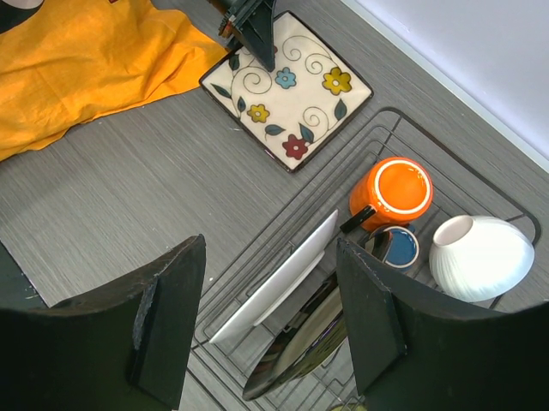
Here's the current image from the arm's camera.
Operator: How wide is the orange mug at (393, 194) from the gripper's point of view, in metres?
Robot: Somewhere near 0.107 metres.
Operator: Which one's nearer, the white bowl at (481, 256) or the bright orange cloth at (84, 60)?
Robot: The white bowl is closer to the camera.
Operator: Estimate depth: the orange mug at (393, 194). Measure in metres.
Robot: Estimated at 0.409 metres.
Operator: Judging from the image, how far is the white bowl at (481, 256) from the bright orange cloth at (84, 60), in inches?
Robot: Just about 22.5 inches.
